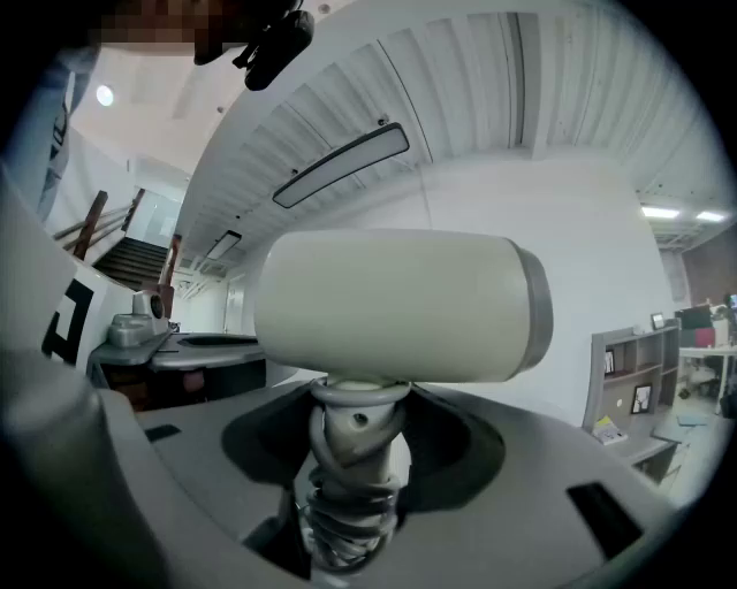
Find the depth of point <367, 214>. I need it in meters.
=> Depth: 1.52 meters.
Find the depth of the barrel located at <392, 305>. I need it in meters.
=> Depth: 0.06 meters.
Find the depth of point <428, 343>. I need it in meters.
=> Depth: 0.06 meters.
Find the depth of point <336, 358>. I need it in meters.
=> Depth: 0.06 meters.
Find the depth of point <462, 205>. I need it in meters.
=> Depth: 1.12 meters.
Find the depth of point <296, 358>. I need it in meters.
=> Depth: 0.07 meters.
